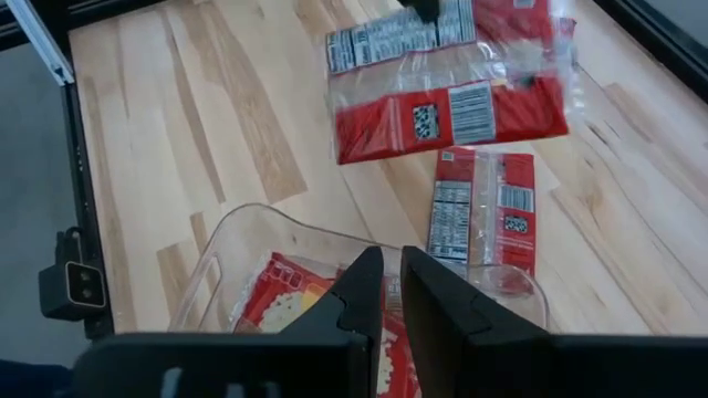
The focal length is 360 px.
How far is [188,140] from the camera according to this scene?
1.439ft

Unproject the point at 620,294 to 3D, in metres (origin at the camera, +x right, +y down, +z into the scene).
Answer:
(0.258, 0.093, 0.349)

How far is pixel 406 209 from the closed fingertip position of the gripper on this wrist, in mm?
287

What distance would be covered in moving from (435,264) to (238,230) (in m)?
0.335

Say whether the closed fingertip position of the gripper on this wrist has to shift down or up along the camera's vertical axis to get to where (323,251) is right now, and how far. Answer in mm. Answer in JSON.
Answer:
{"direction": "down", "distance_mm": 36}

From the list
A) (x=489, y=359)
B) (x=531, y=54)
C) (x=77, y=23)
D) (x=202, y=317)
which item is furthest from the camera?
(x=77, y=23)

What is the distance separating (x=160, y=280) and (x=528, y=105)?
0.373 m

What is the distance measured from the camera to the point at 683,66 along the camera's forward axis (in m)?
0.450

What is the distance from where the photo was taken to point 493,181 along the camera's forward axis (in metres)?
0.399

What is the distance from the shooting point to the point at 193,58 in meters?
0.495

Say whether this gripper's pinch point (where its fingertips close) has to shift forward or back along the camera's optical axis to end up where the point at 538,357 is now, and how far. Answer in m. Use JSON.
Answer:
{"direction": "back", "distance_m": 0.070}

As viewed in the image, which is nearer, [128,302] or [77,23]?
[128,302]

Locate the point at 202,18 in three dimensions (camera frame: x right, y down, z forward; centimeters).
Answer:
(-23.1, -27.1, 52.8)

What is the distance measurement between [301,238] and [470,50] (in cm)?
24.5

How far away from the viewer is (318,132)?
43.9 centimetres

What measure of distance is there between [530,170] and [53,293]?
1.601ft

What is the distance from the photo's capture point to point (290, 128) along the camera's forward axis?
44.1 centimetres

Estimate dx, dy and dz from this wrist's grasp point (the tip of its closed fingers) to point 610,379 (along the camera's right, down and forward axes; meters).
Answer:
(0.013, -0.001, -0.076)

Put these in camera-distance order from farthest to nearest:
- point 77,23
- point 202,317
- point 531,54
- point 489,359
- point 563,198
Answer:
point 77,23
point 563,198
point 202,317
point 531,54
point 489,359

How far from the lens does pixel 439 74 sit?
233 millimetres

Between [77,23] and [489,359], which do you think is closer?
[489,359]

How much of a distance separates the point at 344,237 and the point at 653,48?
48.1 cm

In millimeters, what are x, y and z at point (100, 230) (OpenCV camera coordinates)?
(-288, 34, 395)

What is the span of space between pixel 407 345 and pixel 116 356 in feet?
0.996

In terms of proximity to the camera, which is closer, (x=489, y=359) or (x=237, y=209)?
(x=489, y=359)

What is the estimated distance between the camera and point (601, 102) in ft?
1.457

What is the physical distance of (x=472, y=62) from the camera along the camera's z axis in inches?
8.98
